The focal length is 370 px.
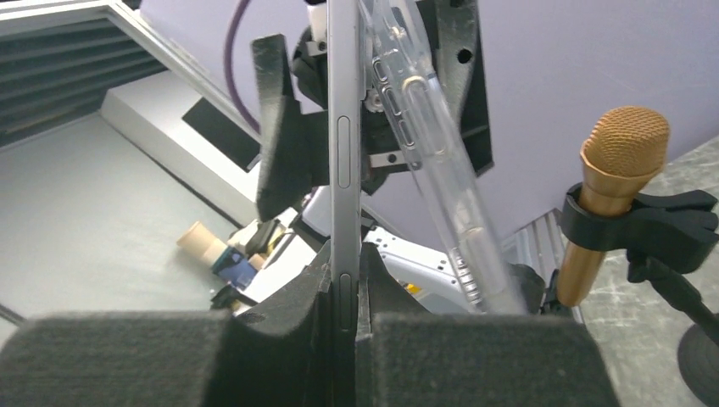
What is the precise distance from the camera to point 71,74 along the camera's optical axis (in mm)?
2727

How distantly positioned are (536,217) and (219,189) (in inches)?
122.48

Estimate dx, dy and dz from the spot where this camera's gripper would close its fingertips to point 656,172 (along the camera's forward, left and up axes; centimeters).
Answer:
(9.0, -19.6, 3.8)

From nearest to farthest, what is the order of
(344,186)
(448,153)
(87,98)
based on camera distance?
1. (344,186)
2. (448,153)
3. (87,98)

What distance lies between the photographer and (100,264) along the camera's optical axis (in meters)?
2.587

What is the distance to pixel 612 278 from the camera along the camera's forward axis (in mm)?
529

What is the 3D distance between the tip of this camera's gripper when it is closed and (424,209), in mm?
670

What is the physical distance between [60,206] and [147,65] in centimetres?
152.7

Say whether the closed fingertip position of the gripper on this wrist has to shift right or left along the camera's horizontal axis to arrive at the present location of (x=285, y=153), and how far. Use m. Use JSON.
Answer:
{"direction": "left", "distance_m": 0.039}

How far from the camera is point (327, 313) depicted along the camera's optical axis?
0.251 ft

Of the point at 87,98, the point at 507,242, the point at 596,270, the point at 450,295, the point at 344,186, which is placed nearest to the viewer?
the point at 344,186

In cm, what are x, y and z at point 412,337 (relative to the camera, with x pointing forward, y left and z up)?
(3.3, -0.4, -1.2)

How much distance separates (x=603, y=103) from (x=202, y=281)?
2.985 m

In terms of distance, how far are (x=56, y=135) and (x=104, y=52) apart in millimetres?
789

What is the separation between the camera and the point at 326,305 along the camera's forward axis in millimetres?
82

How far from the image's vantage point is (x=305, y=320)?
71mm

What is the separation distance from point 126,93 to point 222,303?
6.790 feet

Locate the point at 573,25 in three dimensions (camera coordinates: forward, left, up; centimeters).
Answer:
(55.6, -31.6, 26.8)

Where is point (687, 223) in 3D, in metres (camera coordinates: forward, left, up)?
(0.260, -0.230, -0.015)

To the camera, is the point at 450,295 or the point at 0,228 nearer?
the point at 450,295

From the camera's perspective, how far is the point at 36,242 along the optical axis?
245.9 centimetres

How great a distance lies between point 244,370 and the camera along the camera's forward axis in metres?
0.035

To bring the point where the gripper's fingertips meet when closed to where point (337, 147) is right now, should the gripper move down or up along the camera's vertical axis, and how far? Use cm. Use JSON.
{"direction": "up", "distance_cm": 3.2}

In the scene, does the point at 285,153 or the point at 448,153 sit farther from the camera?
the point at 285,153

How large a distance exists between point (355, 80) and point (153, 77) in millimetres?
4115

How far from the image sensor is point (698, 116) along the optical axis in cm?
57.8
